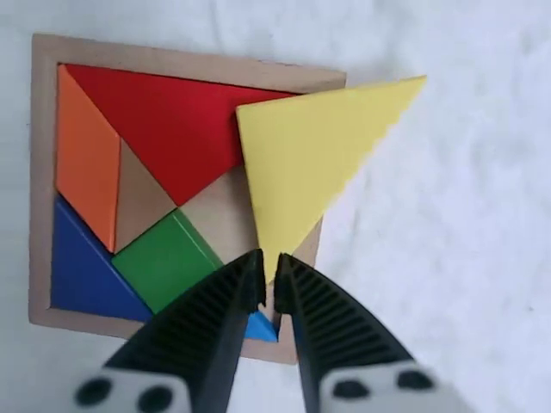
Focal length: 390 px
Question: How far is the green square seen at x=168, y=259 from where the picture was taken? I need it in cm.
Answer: ~16.1 cm

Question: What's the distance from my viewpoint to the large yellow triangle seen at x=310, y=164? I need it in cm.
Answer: ~14.9 cm

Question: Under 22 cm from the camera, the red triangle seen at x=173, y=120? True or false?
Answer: true

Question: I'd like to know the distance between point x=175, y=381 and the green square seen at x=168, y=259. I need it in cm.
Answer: ~9.1 cm

